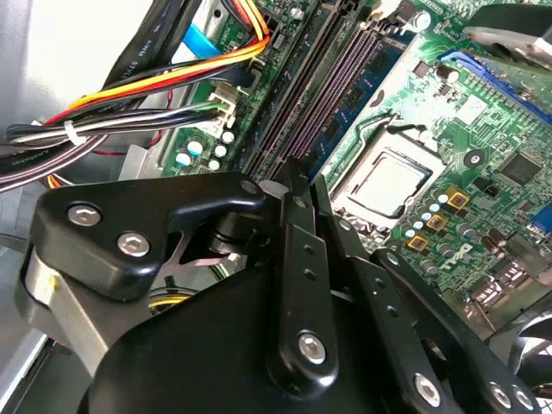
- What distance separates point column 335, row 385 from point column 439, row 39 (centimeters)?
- 16.1 cm
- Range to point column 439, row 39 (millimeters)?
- 160 mm
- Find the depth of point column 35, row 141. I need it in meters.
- 0.121 m
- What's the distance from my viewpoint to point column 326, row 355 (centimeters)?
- 6.6 cm
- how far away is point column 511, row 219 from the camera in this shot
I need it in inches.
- 8.7 in
